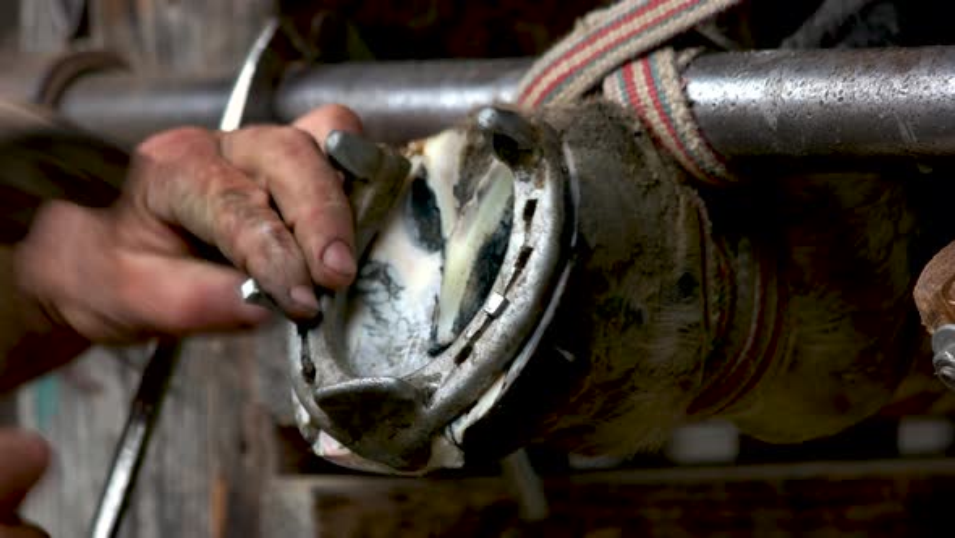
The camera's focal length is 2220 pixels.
* **the woven webbing strap at pixel (667, 111) - width:** 4 cm
* **the metal pipe at pixel (340, 83) depth:** 126 cm
* **estimated depth of the woven webbing strap at pixel (667, 111):** 94 cm
